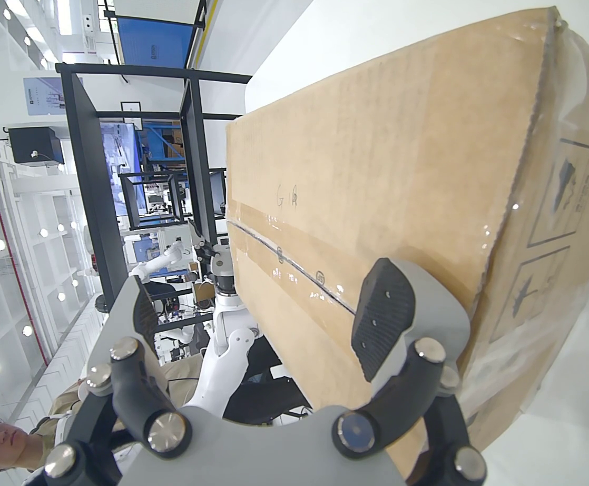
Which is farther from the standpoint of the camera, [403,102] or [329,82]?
[329,82]

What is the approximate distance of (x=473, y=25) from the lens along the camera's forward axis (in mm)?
72

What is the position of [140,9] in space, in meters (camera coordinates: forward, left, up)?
(2.026, 1.368, 2.101)

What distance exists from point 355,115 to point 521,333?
12.0cm

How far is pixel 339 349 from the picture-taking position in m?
0.16

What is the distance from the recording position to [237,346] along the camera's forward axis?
1.585 feet

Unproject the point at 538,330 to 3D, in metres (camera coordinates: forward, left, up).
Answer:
(0.123, -0.119, -0.043)

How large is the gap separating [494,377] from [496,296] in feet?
0.19

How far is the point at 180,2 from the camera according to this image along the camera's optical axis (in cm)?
203.2

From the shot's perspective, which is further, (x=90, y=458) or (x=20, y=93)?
(x=20, y=93)

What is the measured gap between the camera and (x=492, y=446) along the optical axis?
24.1 cm

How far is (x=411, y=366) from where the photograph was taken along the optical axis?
0.229 feet

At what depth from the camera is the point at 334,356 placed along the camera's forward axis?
6.39 inches

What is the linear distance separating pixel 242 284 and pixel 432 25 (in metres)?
0.34

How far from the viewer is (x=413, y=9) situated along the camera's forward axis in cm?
24.3

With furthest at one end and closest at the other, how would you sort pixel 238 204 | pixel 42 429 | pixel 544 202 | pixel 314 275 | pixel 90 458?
1. pixel 42 429
2. pixel 238 204
3. pixel 314 275
4. pixel 544 202
5. pixel 90 458

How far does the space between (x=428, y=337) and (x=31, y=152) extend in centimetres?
395.9

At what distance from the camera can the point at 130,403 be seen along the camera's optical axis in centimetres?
5.9

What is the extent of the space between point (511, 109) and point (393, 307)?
67 mm

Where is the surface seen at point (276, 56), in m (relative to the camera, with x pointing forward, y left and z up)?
(0.485, 0.036, 0.365)

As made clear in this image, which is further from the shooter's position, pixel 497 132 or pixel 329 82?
pixel 329 82

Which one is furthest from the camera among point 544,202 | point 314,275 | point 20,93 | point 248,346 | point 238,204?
point 20,93

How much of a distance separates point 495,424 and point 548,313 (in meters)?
0.10
